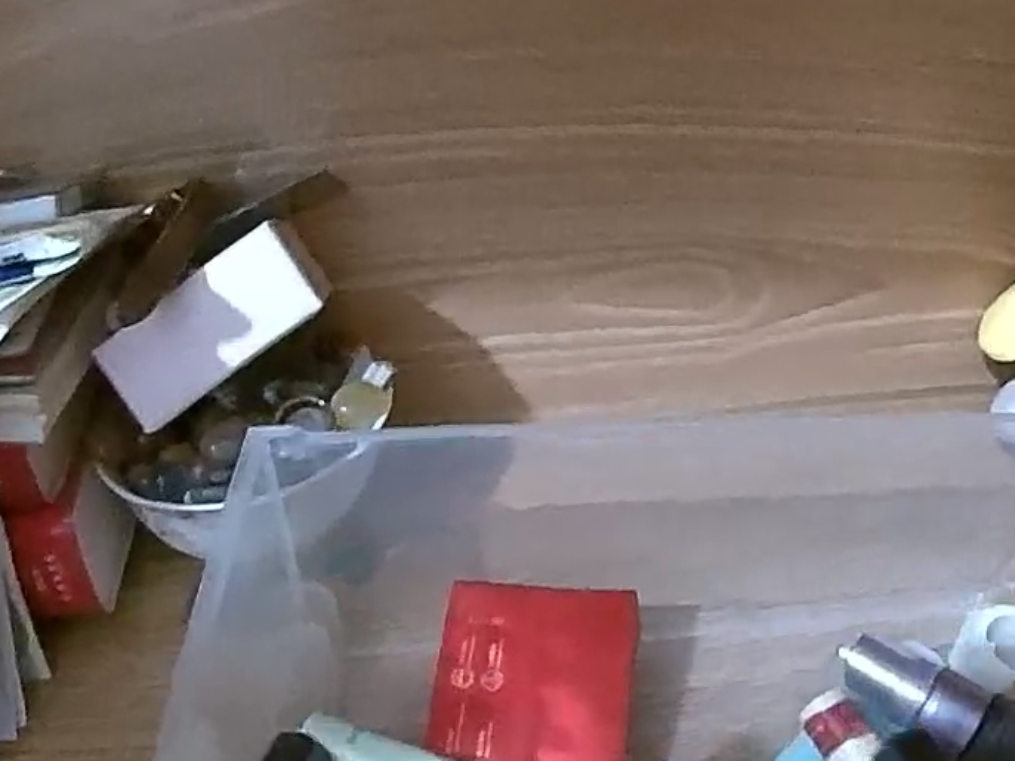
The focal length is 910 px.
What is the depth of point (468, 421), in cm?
38.5
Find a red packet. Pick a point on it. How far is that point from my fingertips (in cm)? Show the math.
Where the fingertips would meet: at (603, 751), depth ≈ 13.1 cm
Red packet: at (536, 662), depth ≈ 24.9 cm
Ahead = object depth - fingertip depth = 24.9 - 13.1 = 11.8 cm
Right of the fingertips ≈ -1.9 cm
Down from the fingertips ≈ 0.6 cm
Straight-line distance = √(ahead² + right² + down²) = √(11.8² + (-1.9)² + 0.6²) = 12.0 cm
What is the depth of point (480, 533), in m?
0.274
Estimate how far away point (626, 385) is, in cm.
39.4
